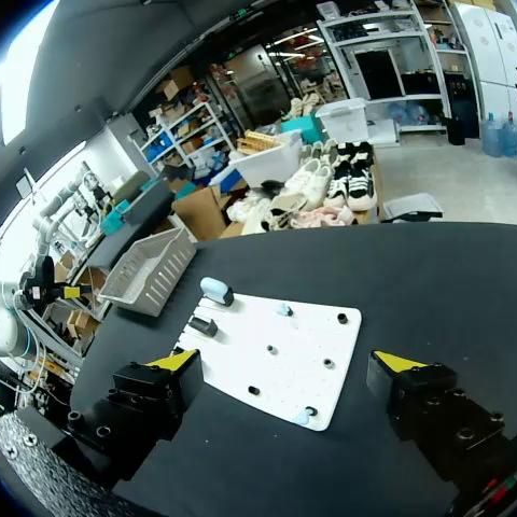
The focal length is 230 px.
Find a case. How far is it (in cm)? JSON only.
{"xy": [214, 290], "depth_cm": 35.3}
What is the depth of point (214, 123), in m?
2.988
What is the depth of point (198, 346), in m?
0.348
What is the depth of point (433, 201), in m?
1.325
